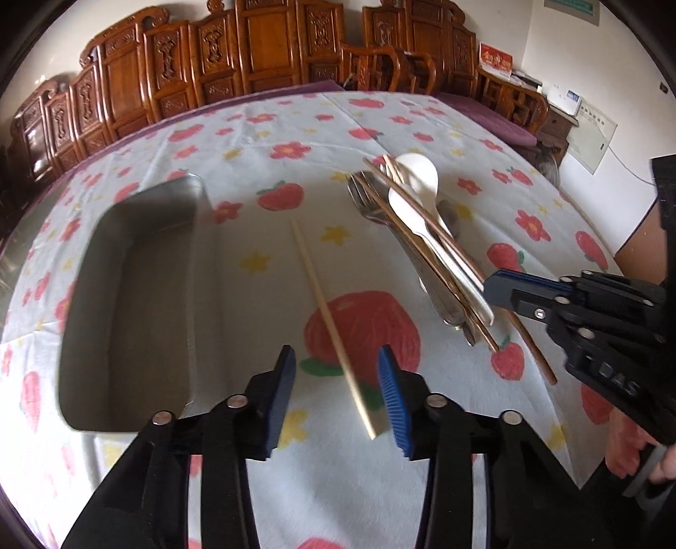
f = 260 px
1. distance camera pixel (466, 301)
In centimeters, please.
around 17.9 centimetres
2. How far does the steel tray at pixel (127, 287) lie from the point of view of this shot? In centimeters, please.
around 18.6 centimetres
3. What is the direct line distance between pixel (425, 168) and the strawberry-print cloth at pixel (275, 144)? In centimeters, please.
around 21.7 centimetres
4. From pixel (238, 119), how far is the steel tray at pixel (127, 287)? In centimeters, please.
around 38.7 centimetres
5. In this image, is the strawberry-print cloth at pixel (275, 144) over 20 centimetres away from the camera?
yes
